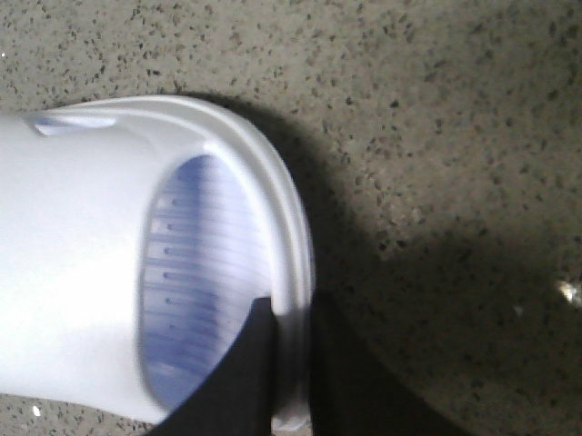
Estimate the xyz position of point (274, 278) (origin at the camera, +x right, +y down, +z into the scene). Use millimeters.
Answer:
(-5, 17, 107)

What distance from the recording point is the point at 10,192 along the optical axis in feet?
0.460

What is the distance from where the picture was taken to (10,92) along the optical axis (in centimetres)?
20.2

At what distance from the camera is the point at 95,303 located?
0.123 meters

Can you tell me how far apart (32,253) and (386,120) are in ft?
0.367

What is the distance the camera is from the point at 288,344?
8.8cm

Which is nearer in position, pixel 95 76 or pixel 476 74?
pixel 476 74

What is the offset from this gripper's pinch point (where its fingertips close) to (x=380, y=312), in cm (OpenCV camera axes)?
(2.5, -0.1, 1.7)

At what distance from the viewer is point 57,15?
0.189m

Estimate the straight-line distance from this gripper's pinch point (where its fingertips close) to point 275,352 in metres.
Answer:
0.033

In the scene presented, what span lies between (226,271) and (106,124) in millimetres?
63

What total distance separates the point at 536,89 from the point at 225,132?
0.275ft

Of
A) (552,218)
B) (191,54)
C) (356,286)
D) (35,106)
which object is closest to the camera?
(552,218)

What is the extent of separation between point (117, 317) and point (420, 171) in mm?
94

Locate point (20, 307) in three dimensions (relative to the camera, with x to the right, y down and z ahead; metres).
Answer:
(-0.080, 0.029, 0.132)

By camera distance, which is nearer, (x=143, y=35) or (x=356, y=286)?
(x=356, y=286)

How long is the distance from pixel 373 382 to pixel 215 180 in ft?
0.261

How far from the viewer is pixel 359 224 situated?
0.137 meters

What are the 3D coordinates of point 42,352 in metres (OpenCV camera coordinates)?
(-0.073, 0.042, 0.130)

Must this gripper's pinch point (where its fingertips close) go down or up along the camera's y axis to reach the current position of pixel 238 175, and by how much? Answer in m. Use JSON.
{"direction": "up", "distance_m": 0.041}

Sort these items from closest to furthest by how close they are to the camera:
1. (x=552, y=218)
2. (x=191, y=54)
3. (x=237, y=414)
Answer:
(x=237, y=414) → (x=552, y=218) → (x=191, y=54)

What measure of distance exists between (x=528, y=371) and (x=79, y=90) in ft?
0.616

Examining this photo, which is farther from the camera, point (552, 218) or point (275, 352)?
point (552, 218)

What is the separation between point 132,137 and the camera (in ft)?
0.444

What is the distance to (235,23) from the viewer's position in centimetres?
15.3

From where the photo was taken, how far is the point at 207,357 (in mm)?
136

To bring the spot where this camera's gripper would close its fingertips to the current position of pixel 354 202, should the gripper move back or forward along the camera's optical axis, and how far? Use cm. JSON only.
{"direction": "forward", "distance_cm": 2.0}
